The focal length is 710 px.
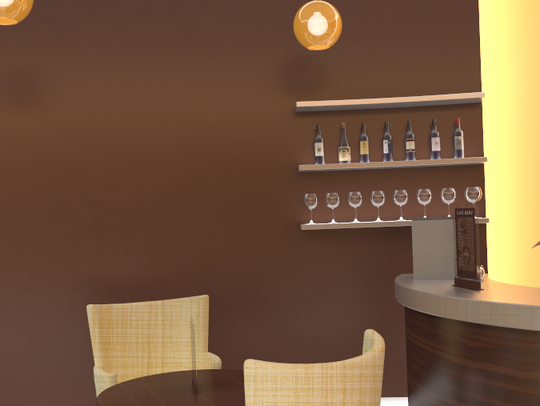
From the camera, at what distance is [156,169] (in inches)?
203

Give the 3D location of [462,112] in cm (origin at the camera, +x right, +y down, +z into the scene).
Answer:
(140, -66, 515)

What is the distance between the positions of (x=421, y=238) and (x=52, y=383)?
277cm

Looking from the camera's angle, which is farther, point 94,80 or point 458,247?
point 94,80

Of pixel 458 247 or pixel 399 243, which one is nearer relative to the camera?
pixel 458 247

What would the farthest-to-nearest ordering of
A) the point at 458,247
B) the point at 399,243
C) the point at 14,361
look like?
the point at 399,243 → the point at 14,361 → the point at 458,247

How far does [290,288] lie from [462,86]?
1.94m

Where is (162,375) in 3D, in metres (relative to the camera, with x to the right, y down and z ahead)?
(-0.56, 0.90, 3.70)

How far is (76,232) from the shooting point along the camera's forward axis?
5.01 m

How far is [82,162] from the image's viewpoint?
16.5 ft

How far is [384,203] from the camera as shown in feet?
16.7

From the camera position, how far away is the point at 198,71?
205 inches

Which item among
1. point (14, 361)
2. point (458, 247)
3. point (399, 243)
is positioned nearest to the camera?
point (458, 247)

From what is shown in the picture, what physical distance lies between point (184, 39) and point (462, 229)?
267 cm

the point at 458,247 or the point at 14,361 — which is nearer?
the point at 458,247

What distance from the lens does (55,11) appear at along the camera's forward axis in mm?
5013

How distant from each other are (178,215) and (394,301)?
1711 millimetres

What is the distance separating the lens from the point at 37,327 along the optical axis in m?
4.92

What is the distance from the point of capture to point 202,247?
17.0 feet

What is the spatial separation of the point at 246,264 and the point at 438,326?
2149 mm

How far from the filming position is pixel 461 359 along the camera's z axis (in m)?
3.15

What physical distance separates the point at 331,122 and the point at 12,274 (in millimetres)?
2493

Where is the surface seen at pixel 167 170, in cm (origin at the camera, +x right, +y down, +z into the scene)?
(-74, -23, 516)
